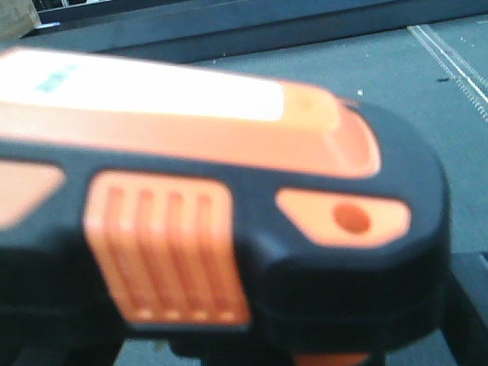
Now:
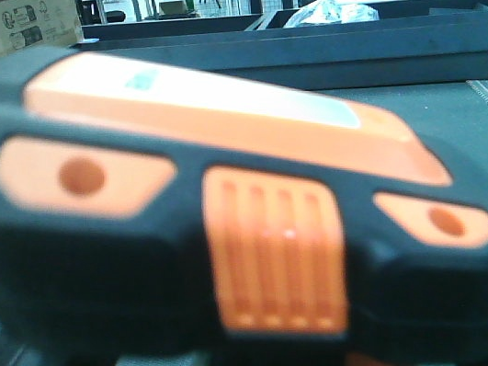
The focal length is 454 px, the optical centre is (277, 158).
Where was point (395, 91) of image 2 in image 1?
[341, 43]
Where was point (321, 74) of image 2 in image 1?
[270, 35]
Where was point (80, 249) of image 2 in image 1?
out of view
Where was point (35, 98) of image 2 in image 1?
out of view
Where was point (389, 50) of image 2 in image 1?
[331, 4]
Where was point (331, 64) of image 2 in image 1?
[278, 24]
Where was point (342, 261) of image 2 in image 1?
moved
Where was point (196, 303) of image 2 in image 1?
on the gripper
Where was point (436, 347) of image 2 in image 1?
on the gripper
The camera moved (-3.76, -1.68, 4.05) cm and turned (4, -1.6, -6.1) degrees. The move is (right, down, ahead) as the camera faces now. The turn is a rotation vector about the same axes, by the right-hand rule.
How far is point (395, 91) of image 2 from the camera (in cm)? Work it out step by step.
In image 1: (341, 43)
Lens distortion: small
Corrected for the turn = (341, 43) rotated by (-4, 1.6, 6.1) degrees = (363, 84)
Disparity in x = 363 - 395 = -32 px
Pixels from centre = 363 - 277 = 86 px
Depth = (focal length * move right - pixels from centre * move ahead) / disparity = (454 * (-3.76) - 86 * 4.05) / (-32) = (-1707.04 - 348.3) / (-32) = -2055.34 / (-32) = 64.2 cm
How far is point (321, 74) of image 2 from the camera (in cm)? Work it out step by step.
In image 1: (270, 35)
Lens distortion: small
Corrected for the turn = (270, 35) rotated by (-4, 1.6, 6.1) degrees = (294, 69)
Disparity in x = 294 - 321 = -27 px
Pixels from centre = 294 - 277 = 17 px
Depth = (focal length * move right - pixels from centre * move ahead) / disparity = (454 * (-3.76) - 17 * 4.05) / (-27) = (-1707.04 - 68.85) / (-27) = -1775.89 / (-27) = 65.8 cm
